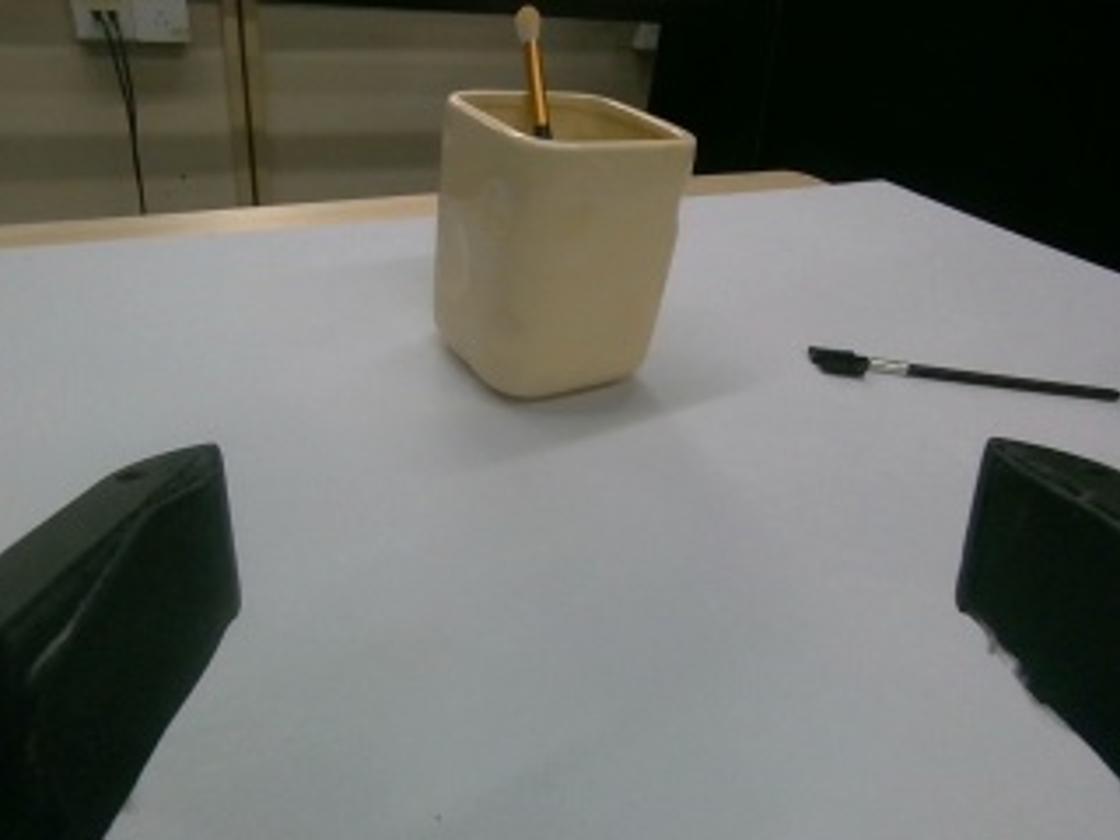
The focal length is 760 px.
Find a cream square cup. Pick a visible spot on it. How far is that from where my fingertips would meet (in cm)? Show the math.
Where the fingertips would meet: at (592, 463), depth ≈ 11.2 cm
Cream square cup: at (561, 204), depth ≈ 27.0 cm
Ahead = object depth - fingertip depth = 27.0 - 11.2 = 15.8 cm
Right of the fingertips ≈ 0.4 cm
Down from the fingertips ≈ -8.3 cm
Distance = sqrt(ahead^2 + right^2 + down^2) = sqrt(15.8^2 + 0.4^2 + (-8.3)^2) = 17.9 cm
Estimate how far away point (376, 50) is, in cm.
147.5
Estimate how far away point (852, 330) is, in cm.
42.3
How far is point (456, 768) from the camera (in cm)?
18.4
